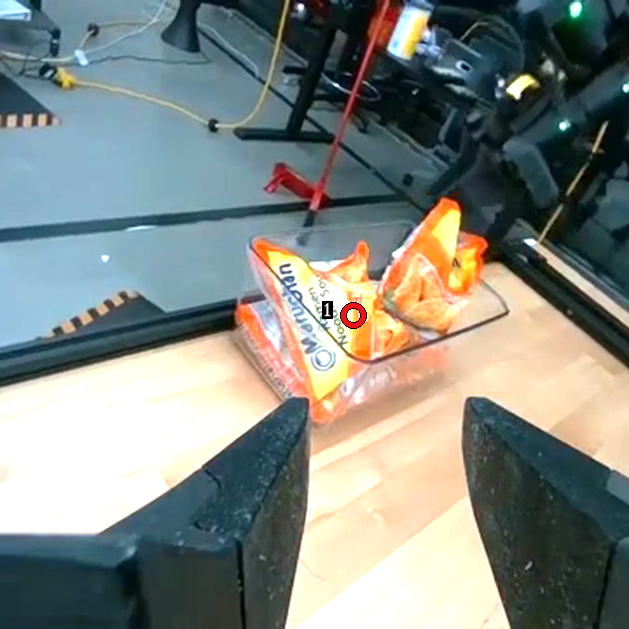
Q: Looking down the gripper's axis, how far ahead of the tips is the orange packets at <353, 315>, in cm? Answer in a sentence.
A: That'd be 34.1 cm.
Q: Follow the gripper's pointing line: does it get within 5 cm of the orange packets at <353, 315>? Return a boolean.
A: false
